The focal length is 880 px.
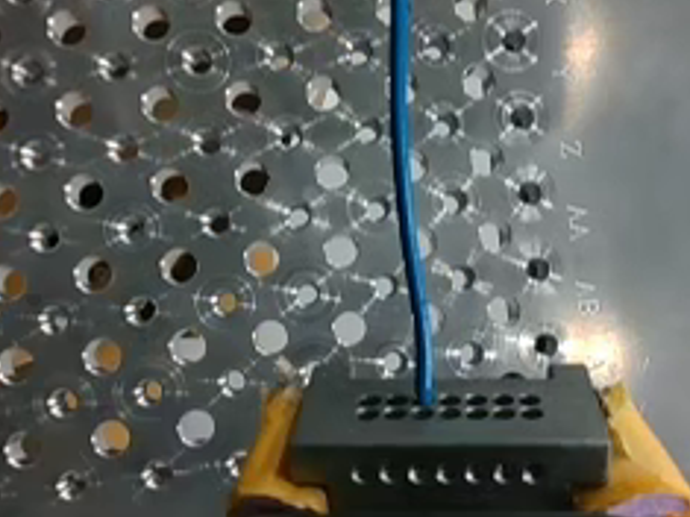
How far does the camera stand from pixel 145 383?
0.222 meters

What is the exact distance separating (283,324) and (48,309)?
5.6 cm

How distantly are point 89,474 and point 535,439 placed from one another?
0.467 feet

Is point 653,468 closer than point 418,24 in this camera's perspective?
Yes

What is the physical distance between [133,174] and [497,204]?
91 millimetres

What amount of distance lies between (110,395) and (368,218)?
7.7 cm

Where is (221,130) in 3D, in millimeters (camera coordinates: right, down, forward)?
(-30, -32, 226)

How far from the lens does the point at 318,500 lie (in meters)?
0.114

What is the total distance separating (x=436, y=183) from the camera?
0.745 feet

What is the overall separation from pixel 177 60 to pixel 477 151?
0.078 metres

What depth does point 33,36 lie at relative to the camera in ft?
0.742

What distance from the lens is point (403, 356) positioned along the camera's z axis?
224 millimetres

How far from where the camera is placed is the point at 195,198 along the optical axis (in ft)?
0.738

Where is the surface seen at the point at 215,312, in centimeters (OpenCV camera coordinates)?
(-3.2, 1.4, 22.3)

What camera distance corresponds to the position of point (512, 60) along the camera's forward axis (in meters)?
0.230

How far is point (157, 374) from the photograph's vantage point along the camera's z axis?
22.2 centimetres

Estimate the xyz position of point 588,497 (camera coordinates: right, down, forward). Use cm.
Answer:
(3.1, 3.1, 11.0)

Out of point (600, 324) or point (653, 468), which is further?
point (600, 324)

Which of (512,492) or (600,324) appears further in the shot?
(600,324)

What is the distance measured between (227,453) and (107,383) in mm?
34

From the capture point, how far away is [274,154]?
8.91 inches
